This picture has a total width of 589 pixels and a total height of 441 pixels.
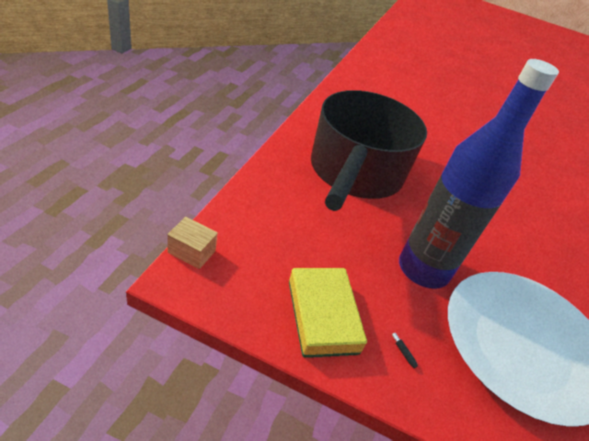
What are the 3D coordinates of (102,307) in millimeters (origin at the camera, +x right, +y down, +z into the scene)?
(-606, 275, 1480)

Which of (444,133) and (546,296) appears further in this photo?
(444,133)

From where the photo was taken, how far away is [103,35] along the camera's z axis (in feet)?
8.400

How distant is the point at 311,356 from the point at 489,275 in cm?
28.2

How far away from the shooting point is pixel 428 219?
1.884 ft

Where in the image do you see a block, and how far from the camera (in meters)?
(191, 243), 0.562 meters

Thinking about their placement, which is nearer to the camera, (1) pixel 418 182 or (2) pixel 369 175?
(2) pixel 369 175

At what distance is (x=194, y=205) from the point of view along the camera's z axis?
187.9 centimetres

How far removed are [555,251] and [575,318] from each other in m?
0.149

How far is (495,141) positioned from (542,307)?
0.270 meters

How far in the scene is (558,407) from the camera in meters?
0.519

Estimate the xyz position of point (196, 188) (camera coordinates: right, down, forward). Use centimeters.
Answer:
(-40.8, -13.2, 195.0)

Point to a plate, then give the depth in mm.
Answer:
(524,344), 583 mm

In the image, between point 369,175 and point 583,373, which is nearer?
point 583,373

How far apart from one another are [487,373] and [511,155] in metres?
0.246

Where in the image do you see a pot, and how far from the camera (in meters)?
(370, 130), 0.834 meters

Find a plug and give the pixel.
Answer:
[405,351]

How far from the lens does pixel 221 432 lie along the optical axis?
127.7 cm

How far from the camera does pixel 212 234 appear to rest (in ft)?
1.895

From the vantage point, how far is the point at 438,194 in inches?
21.76

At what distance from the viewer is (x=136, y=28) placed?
2614 mm
